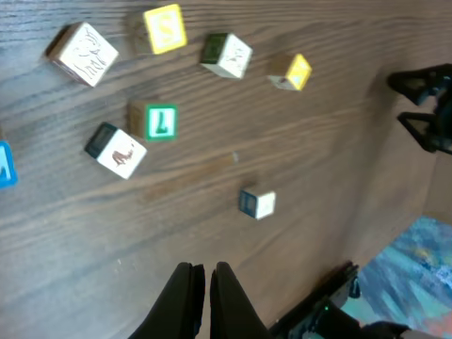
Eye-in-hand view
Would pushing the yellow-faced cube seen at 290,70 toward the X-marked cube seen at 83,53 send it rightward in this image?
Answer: no
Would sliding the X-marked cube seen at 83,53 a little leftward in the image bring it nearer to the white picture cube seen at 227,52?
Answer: no
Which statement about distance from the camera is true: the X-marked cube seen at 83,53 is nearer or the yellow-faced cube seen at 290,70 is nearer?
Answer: the X-marked cube is nearer
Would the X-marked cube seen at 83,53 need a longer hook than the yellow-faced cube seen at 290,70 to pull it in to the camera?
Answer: no
